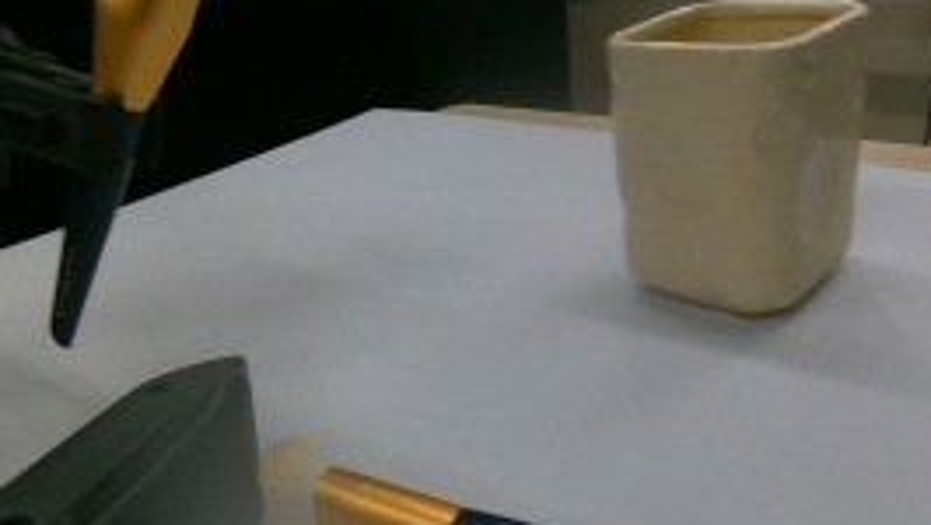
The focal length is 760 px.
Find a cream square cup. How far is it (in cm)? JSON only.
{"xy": [743, 155], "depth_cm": 27.1}
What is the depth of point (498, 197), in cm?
46.9
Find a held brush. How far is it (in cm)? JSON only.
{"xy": [134, 22], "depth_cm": 22.7}
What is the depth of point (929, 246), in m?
0.34
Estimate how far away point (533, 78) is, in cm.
147.4
